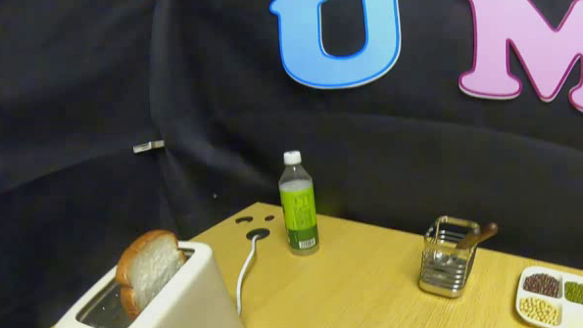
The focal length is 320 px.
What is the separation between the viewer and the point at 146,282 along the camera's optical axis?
25.7 cm

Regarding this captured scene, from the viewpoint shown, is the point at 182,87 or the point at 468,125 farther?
the point at 182,87

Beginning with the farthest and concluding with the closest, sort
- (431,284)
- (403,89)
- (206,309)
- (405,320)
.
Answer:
(403,89), (431,284), (405,320), (206,309)

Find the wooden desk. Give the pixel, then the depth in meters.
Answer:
[357,311], 0.392 meters

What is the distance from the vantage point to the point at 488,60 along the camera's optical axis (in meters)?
0.475

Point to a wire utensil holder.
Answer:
(449,256)

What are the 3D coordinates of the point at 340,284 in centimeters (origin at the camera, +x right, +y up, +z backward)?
(7.4, -21.5, -46.5)

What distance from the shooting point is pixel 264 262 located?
0.558m

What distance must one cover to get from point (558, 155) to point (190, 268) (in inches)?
23.63

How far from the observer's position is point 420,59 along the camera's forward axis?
0.553 metres

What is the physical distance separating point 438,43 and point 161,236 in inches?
22.33

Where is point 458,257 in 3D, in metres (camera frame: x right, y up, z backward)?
(0.227, -0.140, -0.378)

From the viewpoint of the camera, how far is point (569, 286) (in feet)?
1.061

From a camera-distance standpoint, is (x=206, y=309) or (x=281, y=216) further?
(x=281, y=216)

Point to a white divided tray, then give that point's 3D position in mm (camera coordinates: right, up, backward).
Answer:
(561, 303), at (376, -199, -289)

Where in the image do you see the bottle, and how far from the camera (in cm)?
[300, 205], 56.2 cm

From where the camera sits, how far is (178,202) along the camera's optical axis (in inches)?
41.49

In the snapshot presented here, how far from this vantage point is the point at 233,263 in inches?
22.29

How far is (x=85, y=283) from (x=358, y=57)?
1043mm

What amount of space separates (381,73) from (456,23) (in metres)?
0.192

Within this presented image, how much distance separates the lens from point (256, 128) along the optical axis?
0.843m
